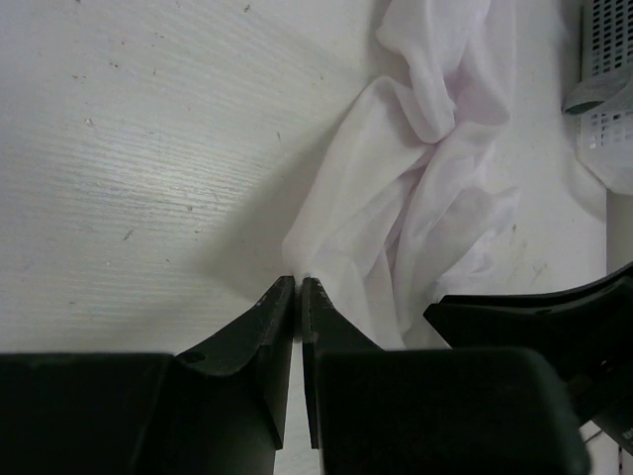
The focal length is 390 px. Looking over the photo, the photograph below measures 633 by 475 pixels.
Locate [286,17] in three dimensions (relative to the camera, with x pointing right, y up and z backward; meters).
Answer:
(-0.012, 0.123, -0.209)

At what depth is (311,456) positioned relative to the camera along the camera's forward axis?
0.704ft

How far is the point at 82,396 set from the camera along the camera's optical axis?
1.25 inches

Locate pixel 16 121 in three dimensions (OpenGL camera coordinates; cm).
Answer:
(-10.1, 4.2, -13.2)

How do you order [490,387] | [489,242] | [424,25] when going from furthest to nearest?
[489,242] > [424,25] > [490,387]

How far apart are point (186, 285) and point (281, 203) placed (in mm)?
66

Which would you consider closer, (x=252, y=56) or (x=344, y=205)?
(x=252, y=56)

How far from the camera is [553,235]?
47.5cm

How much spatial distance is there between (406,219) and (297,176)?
95 mm

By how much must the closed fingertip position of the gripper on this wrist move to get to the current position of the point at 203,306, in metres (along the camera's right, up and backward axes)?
(-0.043, -0.012, -0.025)

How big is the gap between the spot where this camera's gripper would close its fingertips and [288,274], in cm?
5.5

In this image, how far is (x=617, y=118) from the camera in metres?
0.482

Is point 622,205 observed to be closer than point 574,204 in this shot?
No

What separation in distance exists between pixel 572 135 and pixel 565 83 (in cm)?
7.0

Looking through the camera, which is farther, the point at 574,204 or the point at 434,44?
the point at 574,204

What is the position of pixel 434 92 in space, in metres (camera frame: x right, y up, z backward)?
(0.088, 0.105, -0.269)

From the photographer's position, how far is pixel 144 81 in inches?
6.30

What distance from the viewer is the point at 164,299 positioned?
0.536 ft

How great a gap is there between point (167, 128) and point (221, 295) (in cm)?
7.8

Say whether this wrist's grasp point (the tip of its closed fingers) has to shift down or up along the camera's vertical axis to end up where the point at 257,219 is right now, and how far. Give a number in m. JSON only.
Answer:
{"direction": "up", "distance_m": 0.029}

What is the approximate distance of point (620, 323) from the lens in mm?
178

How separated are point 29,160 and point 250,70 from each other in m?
0.108

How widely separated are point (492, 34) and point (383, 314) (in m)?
0.248

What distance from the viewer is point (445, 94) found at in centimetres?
27.8

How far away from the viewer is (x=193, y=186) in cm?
17.3

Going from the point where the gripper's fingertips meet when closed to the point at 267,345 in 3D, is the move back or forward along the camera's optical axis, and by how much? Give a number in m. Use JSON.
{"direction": "back", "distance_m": 0.062}

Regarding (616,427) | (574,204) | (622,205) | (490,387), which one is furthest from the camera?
(622,205)
